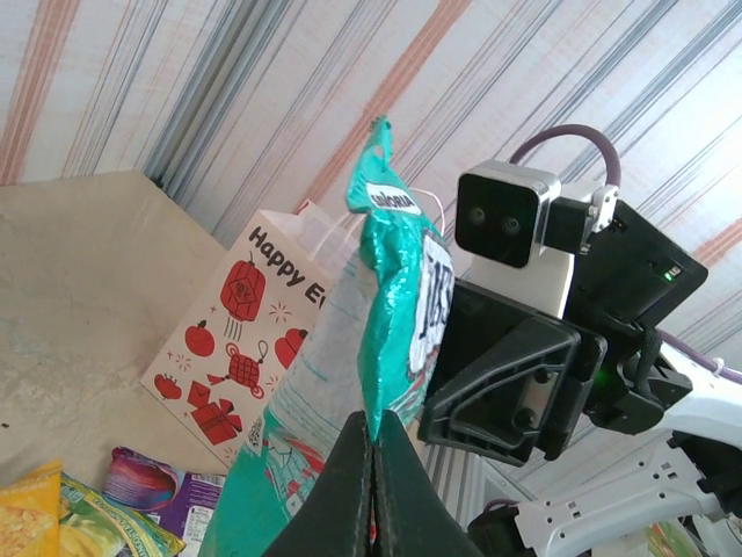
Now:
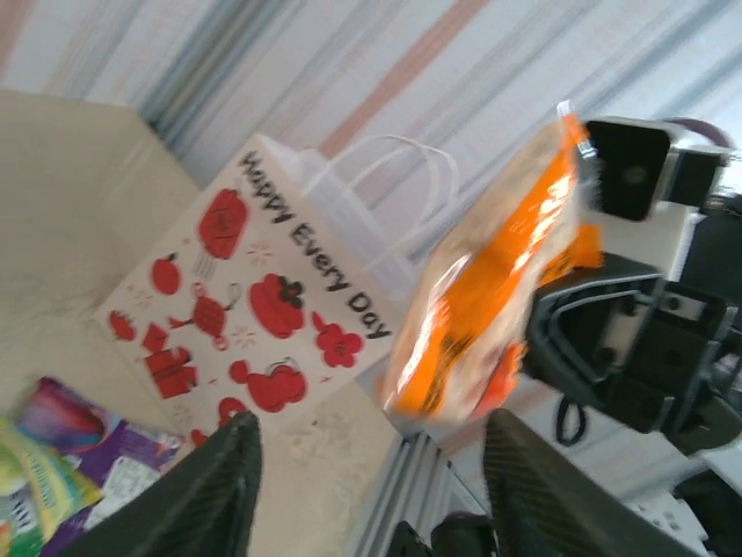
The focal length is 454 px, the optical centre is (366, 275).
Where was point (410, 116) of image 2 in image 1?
[396, 139]
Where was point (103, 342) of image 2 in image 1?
[155, 404]
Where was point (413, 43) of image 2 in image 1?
[388, 70]
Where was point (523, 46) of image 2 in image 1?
[492, 60]
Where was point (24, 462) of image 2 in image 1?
[119, 527]
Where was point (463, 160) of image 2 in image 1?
[451, 173]
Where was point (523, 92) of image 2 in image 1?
[498, 102]
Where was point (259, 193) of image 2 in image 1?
[271, 261]
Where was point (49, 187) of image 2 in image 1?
[81, 267]
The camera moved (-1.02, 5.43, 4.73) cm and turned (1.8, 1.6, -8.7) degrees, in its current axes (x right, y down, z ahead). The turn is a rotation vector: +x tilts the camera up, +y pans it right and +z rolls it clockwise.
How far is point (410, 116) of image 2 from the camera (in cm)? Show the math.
Same point in image 1: (396, 139)
Lens distortion: small
With the camera's turn undone = (396, 139) rotated by (-1.8, -1.6, 8.7) degrees = (402, 160)
Shift in y = 160 - 116 = 44 px
Pixels from centre = 160 - 275 = -115 px
Depth = (focal length * move down - pixels from centre * move ahead) / shift = (454 * 5.43 - (-115) * 4.73) / 44 = (2465.22 - (-543.95)) / 44 = 3009.17 / 44 = 68.4 cm
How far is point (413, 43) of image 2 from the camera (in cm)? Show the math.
Same point in image 1: (388, 70)
Lens distortion: small
With the camera's turn undone = (388, 70) rotated by (-1.8, -1.6, 8.7) degrees = (404, 92)
Shift in y = 92 - 43 = 49 px
Pixels from centre = 92 - 275 = -183 px
Depth = (focal length * move down - pixels from centre * move ahead) / shift = (454 * 5.43 - (-183) * 4.73) / 49 = (2465.22 - (-865.59)) / 49 = 3330.81 / 49 = 68.0 cm
